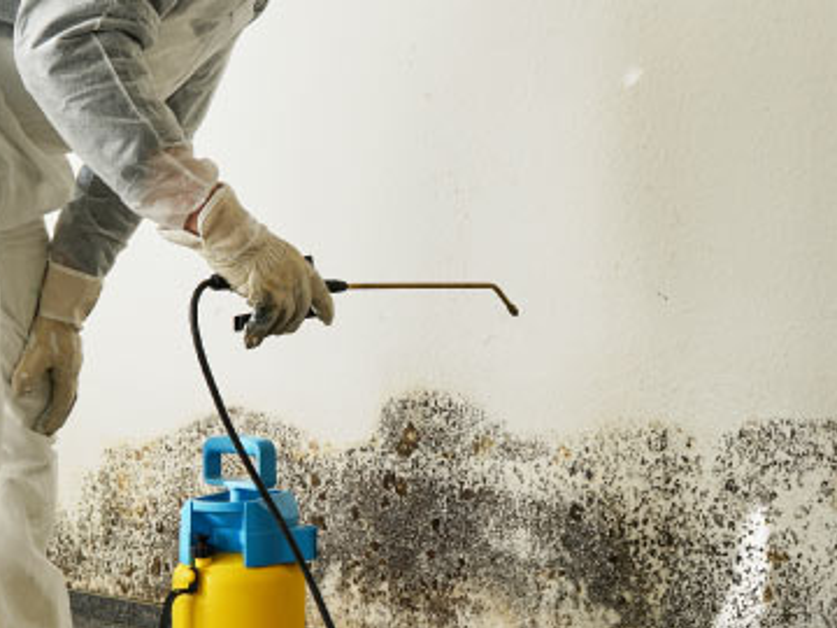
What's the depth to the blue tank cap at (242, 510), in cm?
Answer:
188 centimeters
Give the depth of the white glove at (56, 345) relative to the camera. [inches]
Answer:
87 inches
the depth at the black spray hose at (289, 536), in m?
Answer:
1.88 meters
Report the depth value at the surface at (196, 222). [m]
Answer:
1.83 meters
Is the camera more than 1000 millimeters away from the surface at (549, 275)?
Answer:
Yes
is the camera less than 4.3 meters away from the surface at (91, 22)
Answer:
Yes
